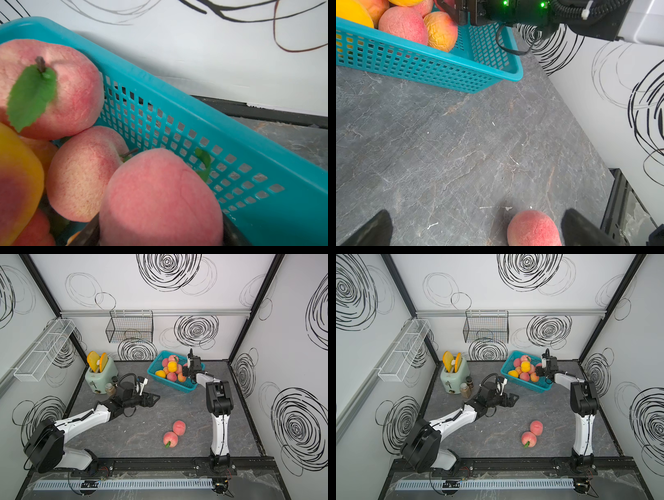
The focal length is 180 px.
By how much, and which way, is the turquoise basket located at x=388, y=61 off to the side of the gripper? About 123 mm left.
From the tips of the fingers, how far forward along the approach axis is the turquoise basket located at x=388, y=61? About 193 mm along the axis.
